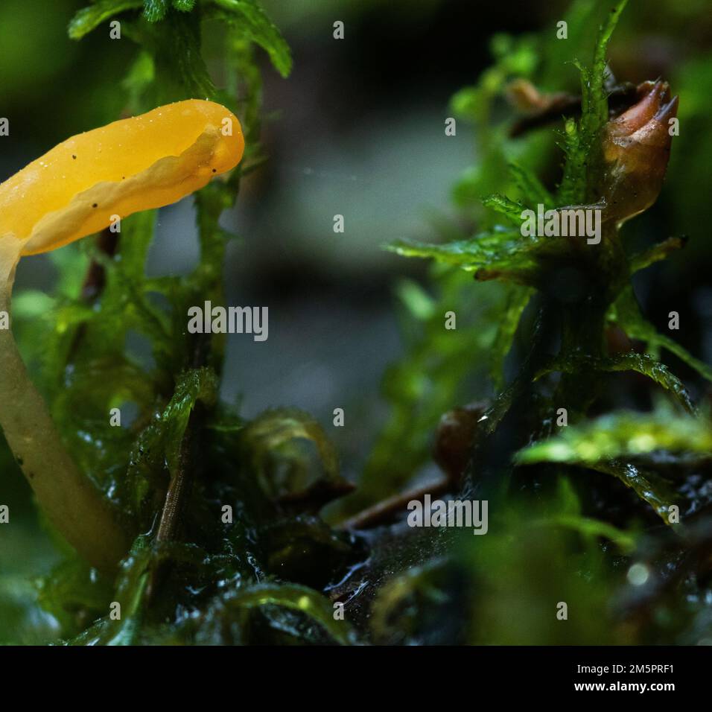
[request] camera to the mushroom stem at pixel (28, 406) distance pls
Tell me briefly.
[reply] The camera sees the mushroom stem at pixel (28, 406) at a depth of 5.3cm.
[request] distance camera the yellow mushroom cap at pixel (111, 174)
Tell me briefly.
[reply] In this image, the depth of the yellow mushroom cap at pixel (111, 174) is roughly 5.0cm.
